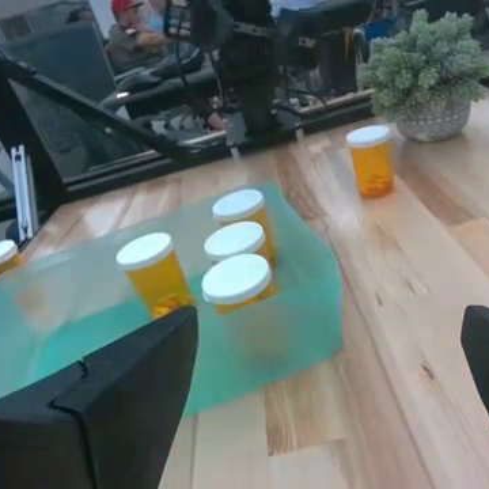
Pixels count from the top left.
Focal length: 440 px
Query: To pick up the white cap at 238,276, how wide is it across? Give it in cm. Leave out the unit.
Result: 4.4
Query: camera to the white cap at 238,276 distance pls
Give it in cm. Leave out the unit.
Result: 27.3
